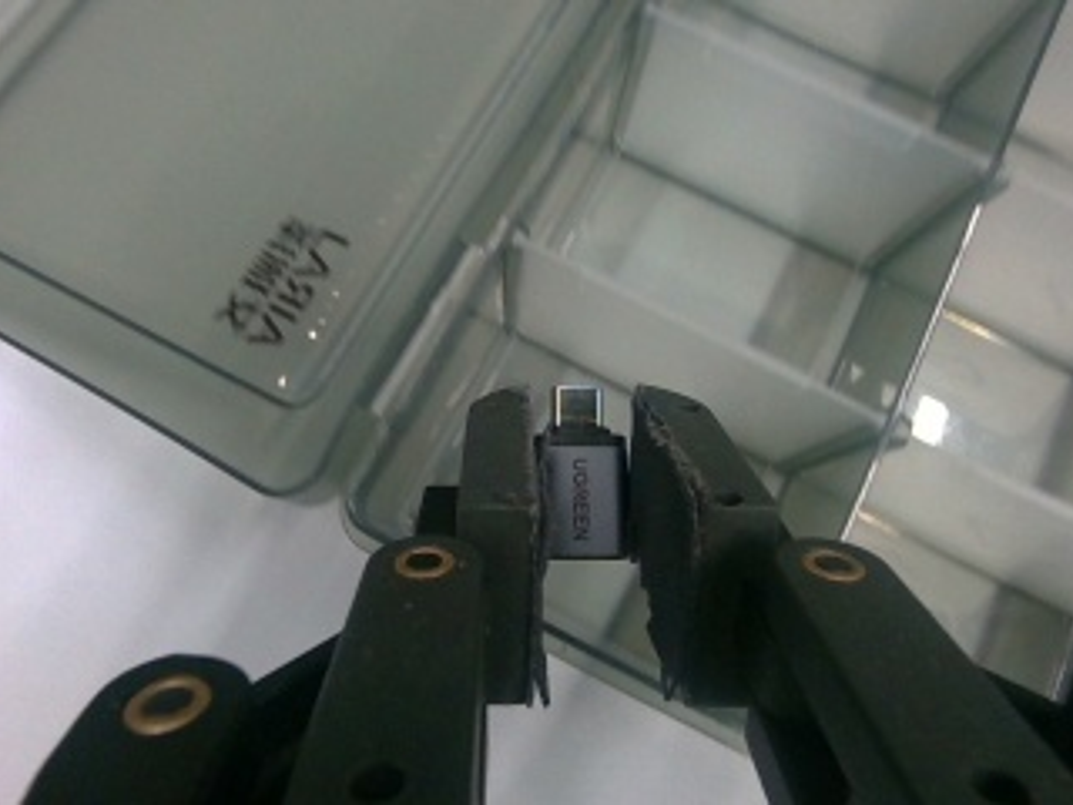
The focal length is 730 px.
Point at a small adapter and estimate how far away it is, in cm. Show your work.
Pixel: (575, 444)
Edge pixels: (579, 386), (585, 557)
Size in pixels = √((585 − 579)² + (557 − 386)²) = 171 px
Real size ≈ 2.2 cm
Depth = focal length × real size / size in pixels = 730 × 2.2 / 171 = 9.4 cm
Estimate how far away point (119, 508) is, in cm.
14.1
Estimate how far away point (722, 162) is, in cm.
14.5
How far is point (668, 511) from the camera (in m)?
0.082
